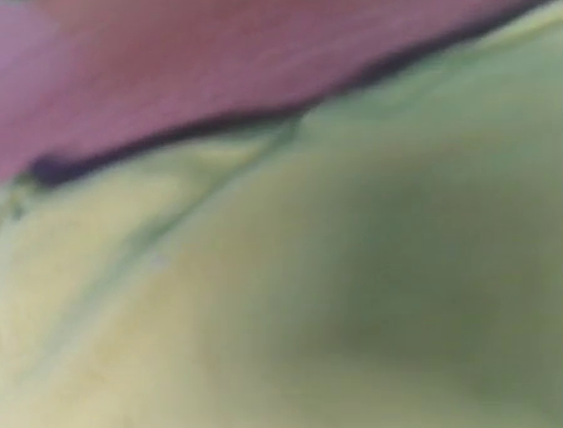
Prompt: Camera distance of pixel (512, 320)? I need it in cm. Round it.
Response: approximately 13 centimeters

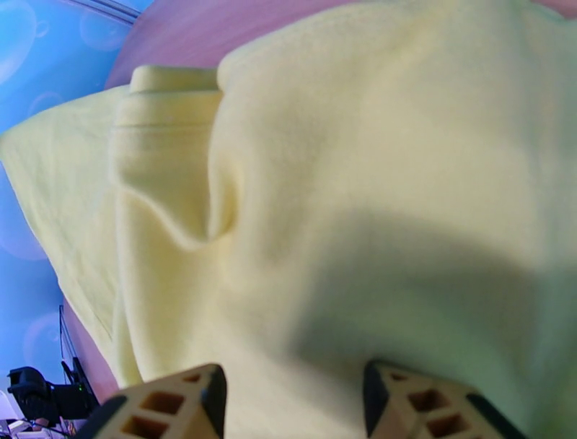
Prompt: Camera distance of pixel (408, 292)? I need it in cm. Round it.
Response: approximately 9 centimeters

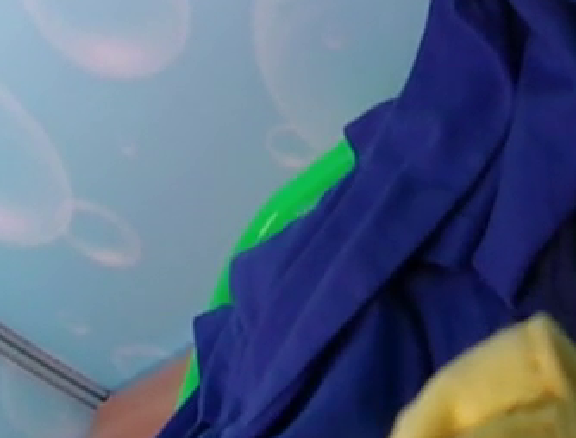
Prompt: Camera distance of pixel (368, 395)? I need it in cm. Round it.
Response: approximately 31 centimeters

